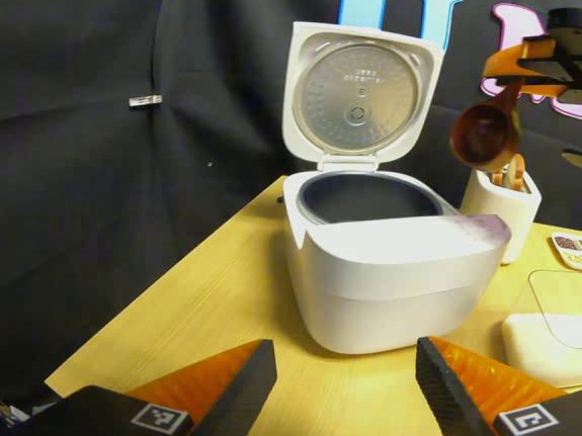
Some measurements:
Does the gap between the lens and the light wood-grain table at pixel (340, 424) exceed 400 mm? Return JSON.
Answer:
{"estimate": false}
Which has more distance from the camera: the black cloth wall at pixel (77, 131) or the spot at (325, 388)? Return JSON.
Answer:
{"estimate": "black cloth wall at pixel (77, 131)"}
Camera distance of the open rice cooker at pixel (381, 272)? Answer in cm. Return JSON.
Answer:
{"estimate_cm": 26.2}
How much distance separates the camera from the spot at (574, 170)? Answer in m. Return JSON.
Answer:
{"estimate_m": 0.623}
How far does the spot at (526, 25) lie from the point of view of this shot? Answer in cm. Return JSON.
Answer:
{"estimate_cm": 49.9}
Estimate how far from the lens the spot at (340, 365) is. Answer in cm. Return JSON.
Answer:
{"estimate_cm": 34.6}
